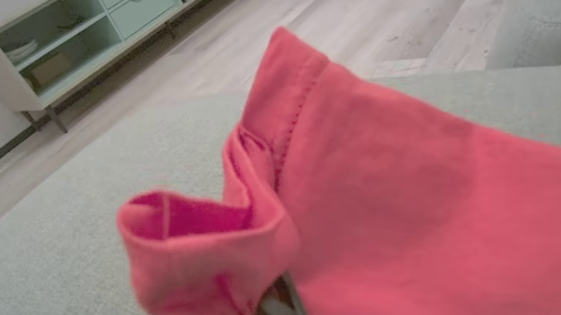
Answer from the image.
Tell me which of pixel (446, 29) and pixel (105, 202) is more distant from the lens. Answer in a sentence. Measured from the camera, the farther of pixel (446, 29) and pixel (105, 202) is pixel (446, 29).
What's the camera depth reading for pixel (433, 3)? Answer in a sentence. The scene depth at pixel (433, 3) is 1.43 m.
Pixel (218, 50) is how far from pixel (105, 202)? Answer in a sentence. The Euclidean distance from pixel (105, 202) to pixel (218, 50) measures 1.68 m.
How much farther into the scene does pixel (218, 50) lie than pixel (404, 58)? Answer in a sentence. Relative to the camera, pixel (218, 50) is deeper than pixel (404, 58) by 0.72 m.
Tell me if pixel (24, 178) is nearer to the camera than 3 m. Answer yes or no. Yes.
